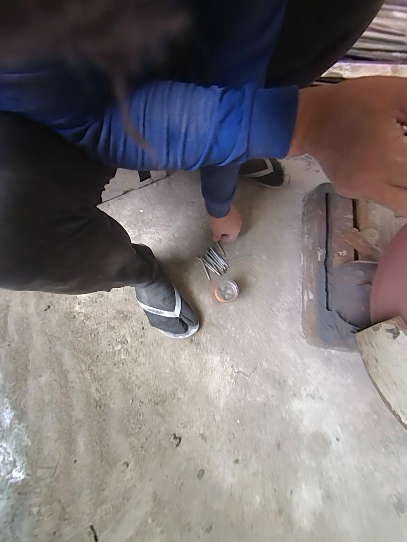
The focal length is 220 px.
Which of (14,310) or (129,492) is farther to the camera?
(14,310)

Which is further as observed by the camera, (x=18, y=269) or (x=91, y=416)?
(x=91, y=416)

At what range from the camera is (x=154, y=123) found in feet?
0.716

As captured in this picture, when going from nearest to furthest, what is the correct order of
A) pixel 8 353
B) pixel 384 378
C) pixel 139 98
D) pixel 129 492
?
pixel 139 98 → pixel 384 378 → pixel 129 492 → pixel 8 353

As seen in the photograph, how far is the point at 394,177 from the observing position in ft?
0.532

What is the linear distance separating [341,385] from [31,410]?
788 mm

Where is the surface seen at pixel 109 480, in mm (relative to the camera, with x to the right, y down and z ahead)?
(-220, 490, 514)

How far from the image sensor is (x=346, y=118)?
0.575ft

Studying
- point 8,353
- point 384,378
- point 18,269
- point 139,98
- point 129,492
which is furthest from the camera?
point 8,353

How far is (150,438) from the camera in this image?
0.535 metres

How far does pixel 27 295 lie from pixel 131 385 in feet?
1.262

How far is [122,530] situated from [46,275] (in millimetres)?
657

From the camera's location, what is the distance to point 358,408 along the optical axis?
55.9 cm

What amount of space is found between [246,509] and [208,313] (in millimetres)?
451

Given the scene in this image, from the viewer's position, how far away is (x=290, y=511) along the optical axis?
50.7 centimetres

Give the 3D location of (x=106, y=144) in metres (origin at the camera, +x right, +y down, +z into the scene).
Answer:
(-0.099, -0.129, 0.224)

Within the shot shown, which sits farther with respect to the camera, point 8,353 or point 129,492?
point 8,353

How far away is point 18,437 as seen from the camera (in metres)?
0.533

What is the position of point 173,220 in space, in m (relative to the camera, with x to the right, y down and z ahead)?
(-0.093, -0.154, 0.674)

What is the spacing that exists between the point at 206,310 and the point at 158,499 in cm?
44.8

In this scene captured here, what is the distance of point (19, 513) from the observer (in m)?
0.497

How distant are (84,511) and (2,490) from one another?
0.195 m

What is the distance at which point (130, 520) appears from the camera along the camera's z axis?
1.641 ft
